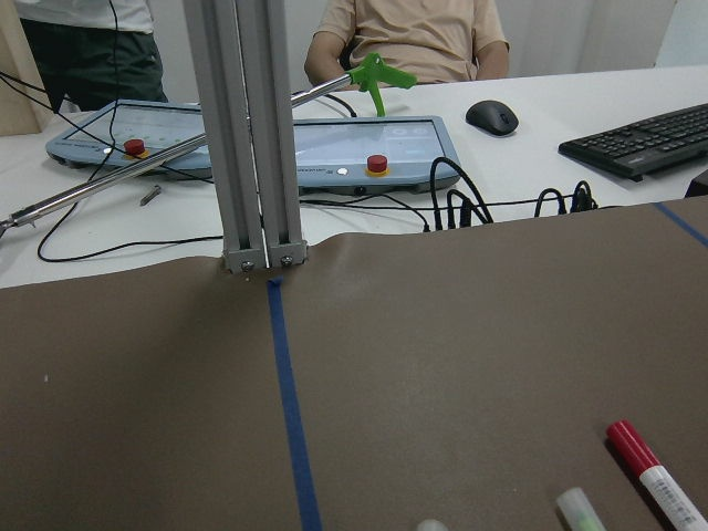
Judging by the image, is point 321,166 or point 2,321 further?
point 321,166

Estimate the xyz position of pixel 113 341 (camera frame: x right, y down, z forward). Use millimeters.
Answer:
(-178, 57, 378)

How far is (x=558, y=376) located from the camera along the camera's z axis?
351 millimetres

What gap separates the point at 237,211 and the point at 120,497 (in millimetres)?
211

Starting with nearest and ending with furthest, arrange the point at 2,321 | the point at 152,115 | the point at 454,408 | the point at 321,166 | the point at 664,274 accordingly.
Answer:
the point at 454,408
the point at 2,321
the point at 664,274
the point at 321,166
the point at 152,115

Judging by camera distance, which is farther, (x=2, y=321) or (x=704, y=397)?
(x=2, y=321)

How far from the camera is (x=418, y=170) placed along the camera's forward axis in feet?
2.443

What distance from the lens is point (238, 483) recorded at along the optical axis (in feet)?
0.954

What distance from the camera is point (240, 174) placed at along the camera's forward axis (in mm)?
380

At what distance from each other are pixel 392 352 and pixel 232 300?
0.449ft

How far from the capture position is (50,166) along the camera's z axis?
0.831 m

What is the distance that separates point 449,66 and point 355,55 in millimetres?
287

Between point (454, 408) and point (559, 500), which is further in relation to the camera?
point (454, 408)

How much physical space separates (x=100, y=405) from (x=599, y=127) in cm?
93.8

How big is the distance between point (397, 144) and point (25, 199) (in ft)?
1.862

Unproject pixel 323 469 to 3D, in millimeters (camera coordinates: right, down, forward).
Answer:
(-18, 120, 297)

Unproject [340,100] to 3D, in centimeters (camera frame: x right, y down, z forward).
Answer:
(-2.9, -33.0, 102.9)

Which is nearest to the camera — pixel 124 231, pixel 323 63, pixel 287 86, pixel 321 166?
pixel 287 86

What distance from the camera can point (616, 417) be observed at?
325mm

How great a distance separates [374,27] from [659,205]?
3.750 feet

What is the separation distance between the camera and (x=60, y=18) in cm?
116.9

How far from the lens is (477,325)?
39.1cm

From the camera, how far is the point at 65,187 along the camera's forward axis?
777mm
